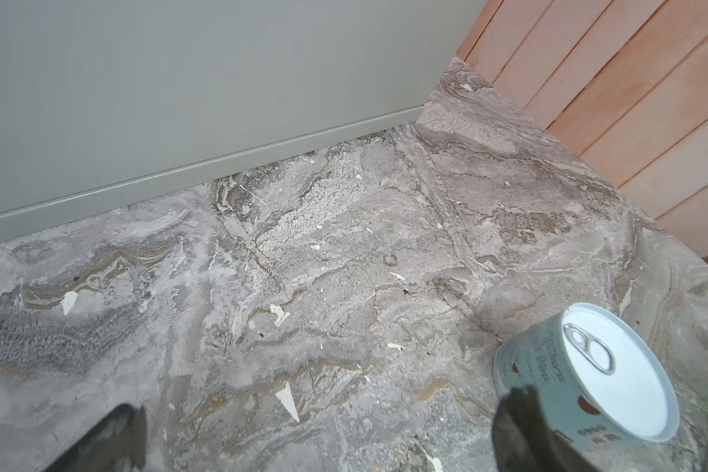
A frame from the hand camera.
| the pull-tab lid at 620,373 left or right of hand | Right. |
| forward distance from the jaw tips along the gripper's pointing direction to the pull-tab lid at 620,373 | 8.7 centimeters. |
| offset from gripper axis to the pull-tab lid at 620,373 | Right by 18.4 centimeters, down by 8.6 centimeters. |
